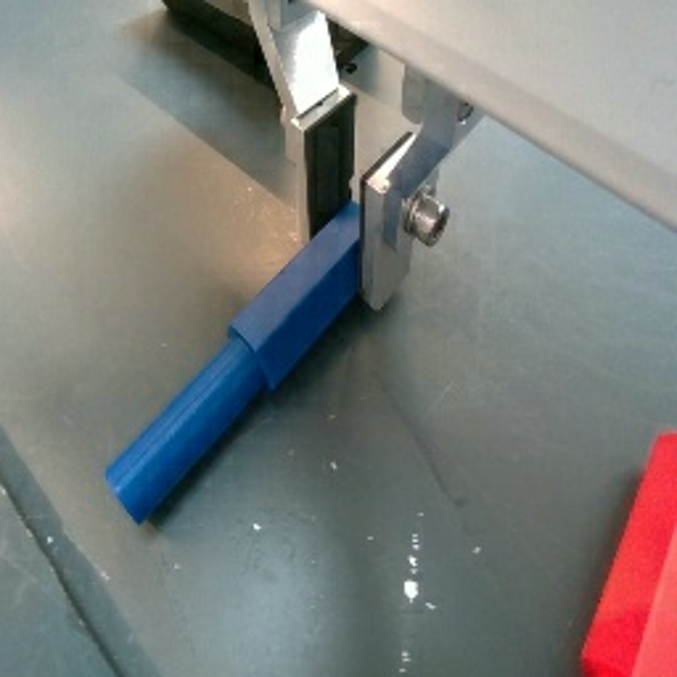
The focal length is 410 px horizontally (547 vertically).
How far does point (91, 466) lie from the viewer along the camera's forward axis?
0.410ft

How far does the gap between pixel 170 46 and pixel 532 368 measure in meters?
0.228

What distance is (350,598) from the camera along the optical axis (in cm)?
10.8

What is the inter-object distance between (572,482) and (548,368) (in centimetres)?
3.0

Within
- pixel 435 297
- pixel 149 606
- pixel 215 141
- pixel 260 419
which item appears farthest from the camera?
pixel 215 141

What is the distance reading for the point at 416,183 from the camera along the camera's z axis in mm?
120

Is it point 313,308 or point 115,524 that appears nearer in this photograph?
point 115,524

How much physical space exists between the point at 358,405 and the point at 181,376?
6.0 centimetres

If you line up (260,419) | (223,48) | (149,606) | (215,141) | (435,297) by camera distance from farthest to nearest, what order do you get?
(223,48) → (215,141) → (435,297) → (260,419) → (149,606)

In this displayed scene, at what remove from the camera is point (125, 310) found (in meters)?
0.151

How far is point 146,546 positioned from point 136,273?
8.0cm

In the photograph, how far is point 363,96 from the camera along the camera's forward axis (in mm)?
209

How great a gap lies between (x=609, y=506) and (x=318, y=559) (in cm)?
8.4

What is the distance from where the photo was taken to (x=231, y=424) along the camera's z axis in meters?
0.130

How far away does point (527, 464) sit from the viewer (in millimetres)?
124

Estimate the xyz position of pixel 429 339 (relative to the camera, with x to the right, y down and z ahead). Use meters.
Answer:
(0.034, 0.000, 0.144)

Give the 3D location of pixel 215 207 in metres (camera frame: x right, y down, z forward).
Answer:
(-0.049, -0.041, 0.174)

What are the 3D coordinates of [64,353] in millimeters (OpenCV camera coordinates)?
(-93, 4, 143)

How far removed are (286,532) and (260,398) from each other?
0.112ft

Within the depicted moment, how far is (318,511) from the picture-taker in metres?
0.118

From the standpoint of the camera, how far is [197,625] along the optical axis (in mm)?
106

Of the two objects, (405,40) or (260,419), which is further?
(260,419)

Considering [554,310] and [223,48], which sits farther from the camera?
[223,48]
